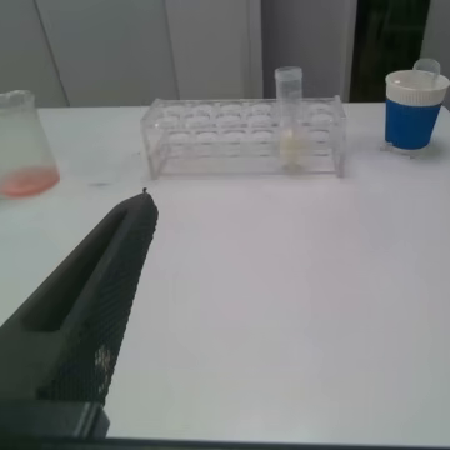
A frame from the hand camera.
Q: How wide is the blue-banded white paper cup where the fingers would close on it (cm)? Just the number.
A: 6.5
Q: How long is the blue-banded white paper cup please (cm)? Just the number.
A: 11.0
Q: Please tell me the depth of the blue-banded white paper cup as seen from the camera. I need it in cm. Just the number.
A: 50.8
